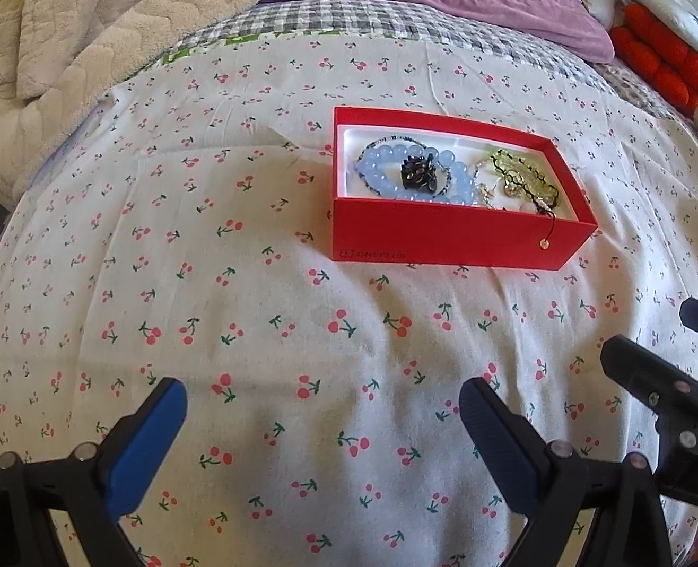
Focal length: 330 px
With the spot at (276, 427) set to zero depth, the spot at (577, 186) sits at 3.1 cm.
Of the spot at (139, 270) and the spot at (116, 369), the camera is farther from the spot at (139, 270).
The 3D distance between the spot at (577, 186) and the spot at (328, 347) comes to 20.7 cm.
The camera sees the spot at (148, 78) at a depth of 30.1 cm.
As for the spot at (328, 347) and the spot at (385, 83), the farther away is the spot at (385, 83).
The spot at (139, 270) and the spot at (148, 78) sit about 29.8 cm from each other.
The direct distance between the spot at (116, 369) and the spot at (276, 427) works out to 11.2 cm.
